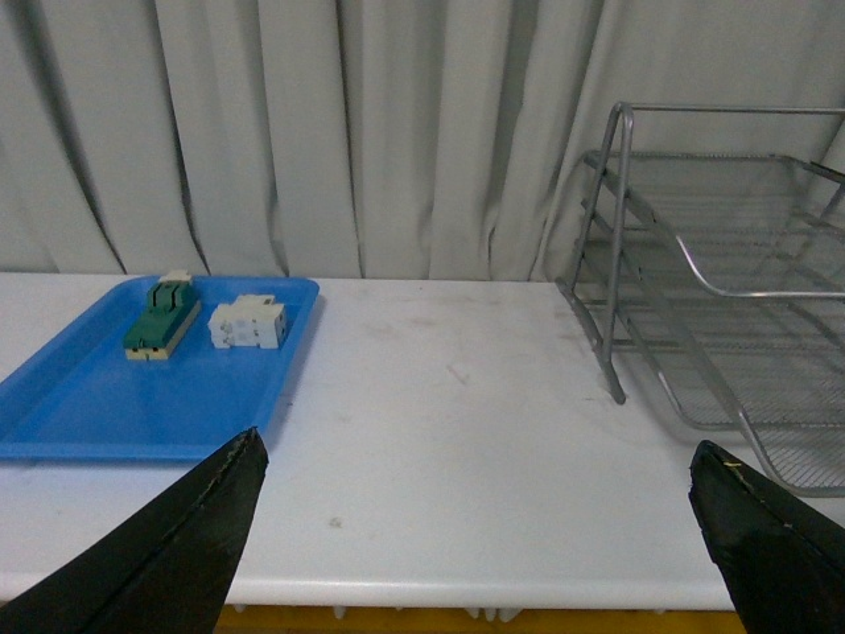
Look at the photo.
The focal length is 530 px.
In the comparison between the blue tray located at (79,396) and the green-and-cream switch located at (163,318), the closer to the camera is the blue tray.
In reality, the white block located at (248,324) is 8.4 cm wide.
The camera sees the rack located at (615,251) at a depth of 52.2 cm.
